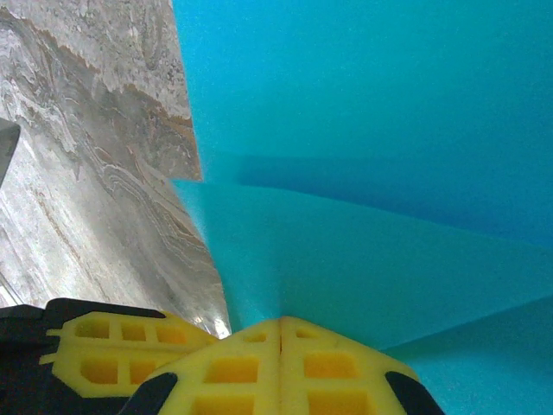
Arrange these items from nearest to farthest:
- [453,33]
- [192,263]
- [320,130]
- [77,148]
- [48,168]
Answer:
[453,33] → [320,130] → [192,263] → [77,148] → [48,168]

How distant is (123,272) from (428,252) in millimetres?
160

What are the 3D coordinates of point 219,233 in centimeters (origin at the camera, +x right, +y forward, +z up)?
(-1.8, 10.3, -0.8)

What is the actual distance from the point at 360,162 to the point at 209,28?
2.03 inches

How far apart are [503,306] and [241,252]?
6.4cm

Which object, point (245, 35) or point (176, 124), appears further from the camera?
point (176, 124)

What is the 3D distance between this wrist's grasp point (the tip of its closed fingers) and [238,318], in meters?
0.025

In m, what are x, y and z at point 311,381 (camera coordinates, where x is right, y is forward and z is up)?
(0.006, 0.061, -0.031)

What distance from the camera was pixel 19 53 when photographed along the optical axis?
171mm

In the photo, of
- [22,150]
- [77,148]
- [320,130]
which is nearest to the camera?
[320,130]

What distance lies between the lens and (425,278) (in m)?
0.064

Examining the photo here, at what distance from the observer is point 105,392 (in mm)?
85

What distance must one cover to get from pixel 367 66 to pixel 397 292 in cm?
4.5

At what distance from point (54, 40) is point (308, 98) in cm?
13.2

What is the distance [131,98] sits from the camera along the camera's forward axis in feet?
0.386

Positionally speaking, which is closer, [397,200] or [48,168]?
[397,200]

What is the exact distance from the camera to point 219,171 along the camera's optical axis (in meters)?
0.099

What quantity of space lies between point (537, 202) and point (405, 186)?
2.0 centimetres

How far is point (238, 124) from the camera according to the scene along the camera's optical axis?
8.8cm

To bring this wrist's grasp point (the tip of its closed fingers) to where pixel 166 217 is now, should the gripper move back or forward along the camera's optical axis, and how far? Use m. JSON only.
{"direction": "forward", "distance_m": 0.035}

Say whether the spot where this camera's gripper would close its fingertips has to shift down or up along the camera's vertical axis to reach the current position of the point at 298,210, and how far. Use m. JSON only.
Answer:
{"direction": "up", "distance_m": 0.035}

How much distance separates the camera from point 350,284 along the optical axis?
2.97 inches

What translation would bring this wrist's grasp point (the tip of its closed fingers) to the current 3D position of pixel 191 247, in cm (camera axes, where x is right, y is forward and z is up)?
(-3.3, 3.0, 2.1)

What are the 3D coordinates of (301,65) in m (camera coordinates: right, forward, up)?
(0.005, 0.071, 0.030)

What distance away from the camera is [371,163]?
6.7 cm

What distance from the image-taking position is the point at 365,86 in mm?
64

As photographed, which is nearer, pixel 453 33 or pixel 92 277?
pixel 453 33
